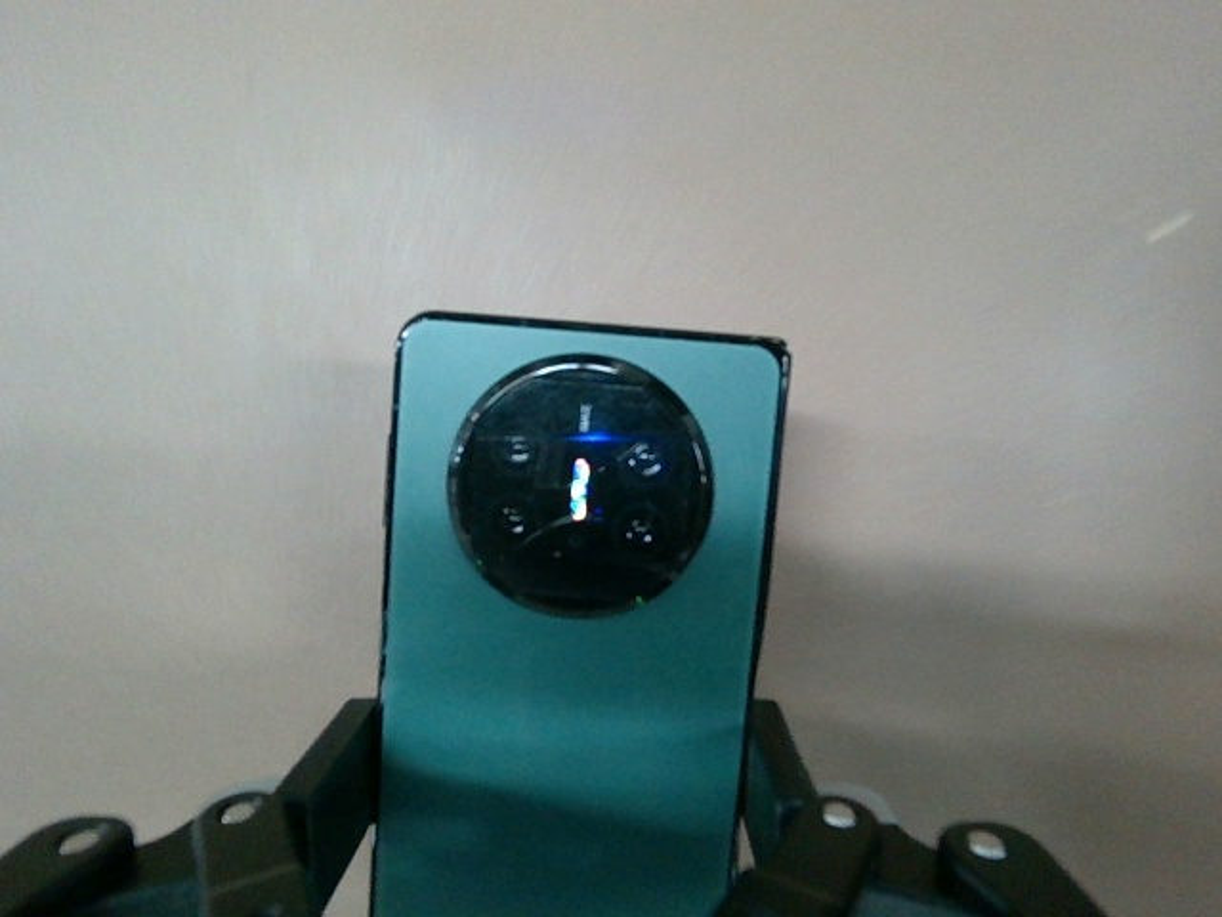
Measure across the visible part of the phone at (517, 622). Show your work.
Real size ≈ 7.2 cm
Edges: (384, 612), (759, 642)
Apparent size = sqrt((759 - 384)^2 + (642 - 612)^2) = 376 px
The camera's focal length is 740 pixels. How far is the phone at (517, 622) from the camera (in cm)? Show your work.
Depth = focal length * real size / apparent size = 740 * 7.2 / 376 = 14.2 cm
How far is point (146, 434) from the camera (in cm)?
19.4
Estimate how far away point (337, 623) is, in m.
0.195
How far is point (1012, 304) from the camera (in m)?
0.190
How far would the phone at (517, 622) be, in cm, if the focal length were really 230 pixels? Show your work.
Depth = focal length * real size / apparent size = 230 * 7.2 / 376 = 4.4 cm
